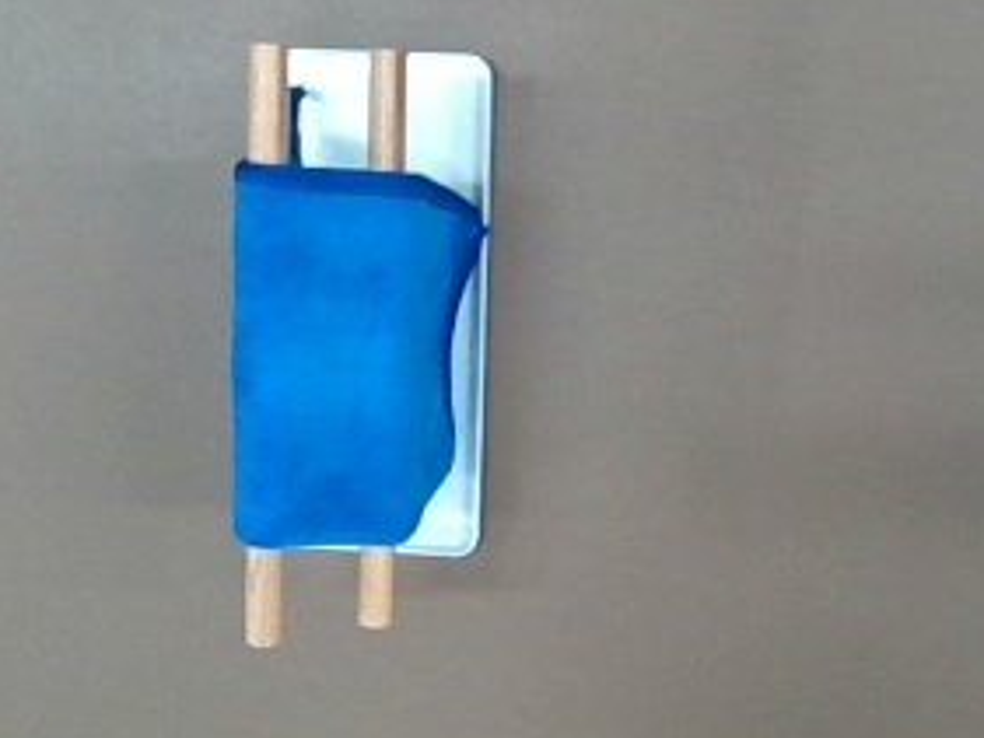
Input: narrower than 13 centimeters, the cloth? (Y/N)
Output: Y
Input: How far does the cloth lie from the point of view of this shot? A rough figure will do.
Output: 53 centimeters
Input: how long is the thing, the cloth
A rough figure will do.
Output: 15 centimeters
